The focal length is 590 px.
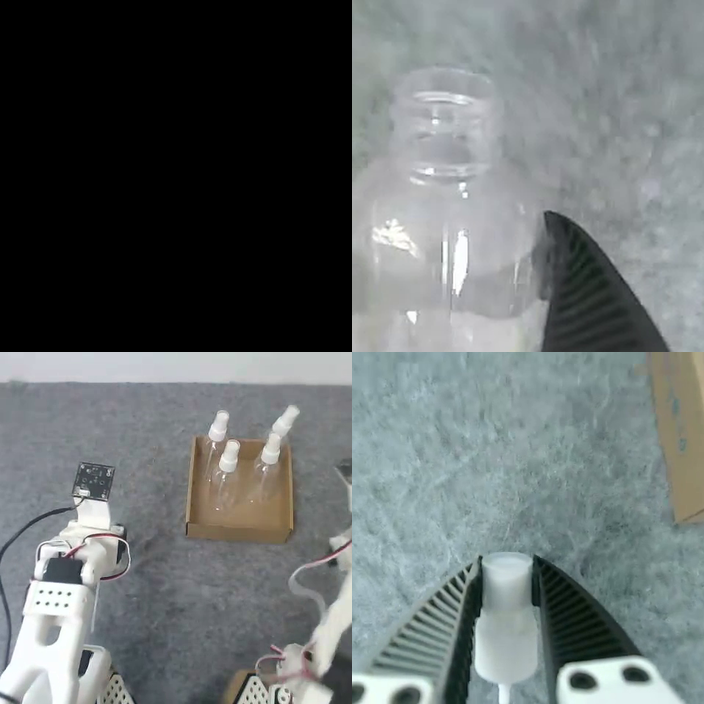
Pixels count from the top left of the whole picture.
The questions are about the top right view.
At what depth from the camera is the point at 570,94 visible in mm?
212

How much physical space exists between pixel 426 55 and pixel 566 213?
3.15 inches

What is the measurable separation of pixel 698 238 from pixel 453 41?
0.406 ft

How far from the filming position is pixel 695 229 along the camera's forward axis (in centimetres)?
24.1

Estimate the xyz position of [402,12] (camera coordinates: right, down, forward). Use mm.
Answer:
(-41, -54, 190)

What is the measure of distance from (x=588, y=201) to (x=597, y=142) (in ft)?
0.077

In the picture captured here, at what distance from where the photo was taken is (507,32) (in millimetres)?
199

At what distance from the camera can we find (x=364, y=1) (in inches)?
7.34

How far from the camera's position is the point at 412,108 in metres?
0.197

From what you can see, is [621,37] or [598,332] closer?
[598,332]

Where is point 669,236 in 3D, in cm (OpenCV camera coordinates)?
(5.4, 2.3, 24.0)

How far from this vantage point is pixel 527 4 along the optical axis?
0.647 ft

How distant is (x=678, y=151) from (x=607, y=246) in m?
0.045

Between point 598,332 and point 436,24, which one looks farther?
point 436,24

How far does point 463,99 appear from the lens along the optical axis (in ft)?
0.663

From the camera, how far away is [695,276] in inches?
9.83

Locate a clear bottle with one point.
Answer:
[444,263]
